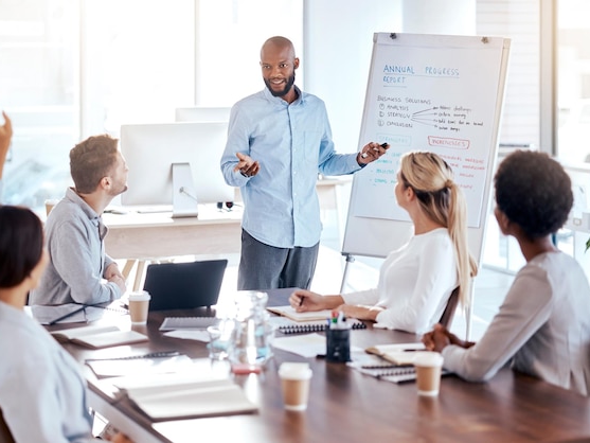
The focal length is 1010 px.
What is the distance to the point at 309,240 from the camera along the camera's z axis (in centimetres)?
444

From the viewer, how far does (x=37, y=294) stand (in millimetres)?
3343

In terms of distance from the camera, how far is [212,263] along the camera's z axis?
3.27m

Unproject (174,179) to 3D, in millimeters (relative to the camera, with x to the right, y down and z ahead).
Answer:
(-609, -211, 5067)

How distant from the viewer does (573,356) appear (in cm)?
246

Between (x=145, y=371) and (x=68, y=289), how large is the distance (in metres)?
0.92

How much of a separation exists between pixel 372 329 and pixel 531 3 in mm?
5701

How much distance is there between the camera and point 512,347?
237cm

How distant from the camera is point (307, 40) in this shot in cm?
954

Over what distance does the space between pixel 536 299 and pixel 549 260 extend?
110 mm

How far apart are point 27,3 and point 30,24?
0.18 m

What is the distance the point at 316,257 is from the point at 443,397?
7.50 ft

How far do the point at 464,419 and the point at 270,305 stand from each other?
1344mm

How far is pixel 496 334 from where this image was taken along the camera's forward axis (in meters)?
2.38

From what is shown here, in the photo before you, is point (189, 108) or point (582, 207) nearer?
point (189, 108)

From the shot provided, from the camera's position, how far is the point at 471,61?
484cm

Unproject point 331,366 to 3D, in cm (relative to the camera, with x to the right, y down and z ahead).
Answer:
(9, 37, 254)

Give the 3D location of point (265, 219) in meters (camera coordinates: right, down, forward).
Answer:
(-0.13, -0.01, 4.38)

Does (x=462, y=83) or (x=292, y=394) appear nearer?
(x=292, y=394)

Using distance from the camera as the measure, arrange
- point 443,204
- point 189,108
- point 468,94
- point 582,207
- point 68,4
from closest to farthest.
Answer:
point 443,204, point 468,94, point 189,108, point 582,207, point 68,4

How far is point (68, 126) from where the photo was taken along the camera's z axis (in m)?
9.14

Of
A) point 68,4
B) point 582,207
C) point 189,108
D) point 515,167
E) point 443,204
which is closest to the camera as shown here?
point 515,167
